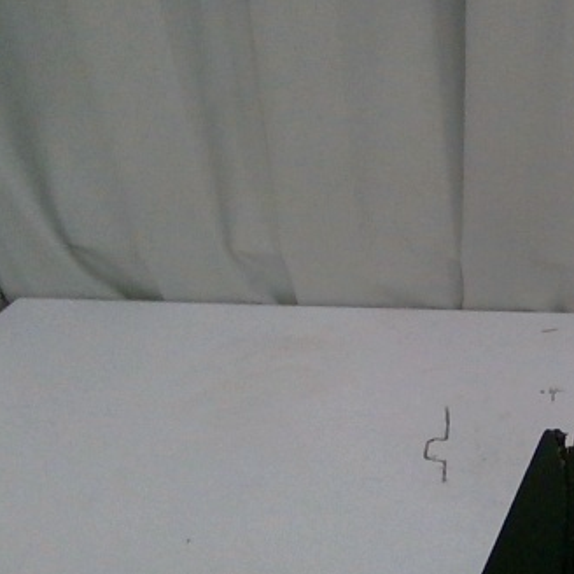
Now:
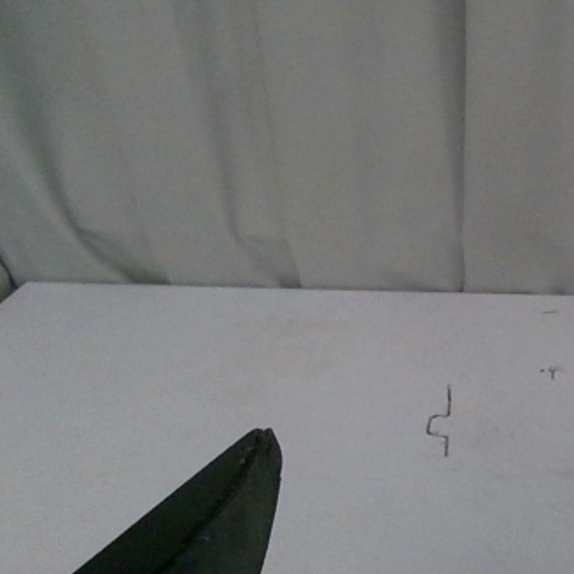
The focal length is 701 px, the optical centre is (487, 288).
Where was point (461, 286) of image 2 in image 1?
[459, 303]
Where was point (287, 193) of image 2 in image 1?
[283, 210]
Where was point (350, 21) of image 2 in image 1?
[348, 37]
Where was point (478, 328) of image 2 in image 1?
[477, 347]
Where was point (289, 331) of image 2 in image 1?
[285, 350]
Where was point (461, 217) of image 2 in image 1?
[460, 235]
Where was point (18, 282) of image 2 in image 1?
[9, 299]
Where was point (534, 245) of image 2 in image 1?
[534, 263]
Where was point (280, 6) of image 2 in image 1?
[276, 21]
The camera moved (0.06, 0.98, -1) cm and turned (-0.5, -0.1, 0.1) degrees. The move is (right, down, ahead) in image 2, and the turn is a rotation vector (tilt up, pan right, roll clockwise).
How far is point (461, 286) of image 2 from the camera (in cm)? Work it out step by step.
In image 1: (459, 303)
Lens distortion: small
Corrected for the turn = (459, 303) rotated by (0.5, 0.1, -0.1) degrees = (460, 297)
Shift in y = 297 - 286 = 11 px
Pixels from centre = 297 - 288 = 9 px
Depth = (focal length * move down - pixels from centre * move ahead) / shift = (701 * 0.98 - 9 * (-1)) / 11 = (686.98 - (-9)) / 11 = 695.98 / 11 = 63.3 cm
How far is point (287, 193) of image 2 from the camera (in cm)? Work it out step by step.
In image 1: (283, 210)
Lens distortion: small
Corrected for the turn = (283, 210) rotated by (0.5, 0.1, -0.1) degrees = (284, 204)
Shift in y = 204 - 193 = 11 px
Pixels from centre = 204 - 288 = -84 px
Depth = (focal length * move down - pixels from centre * move ahead) / shift = (701 * 0.98 - (-84) * (-1)) / 11 = (686.98 - 84) / 11 = 602.98 / 11 = 54.8 cm
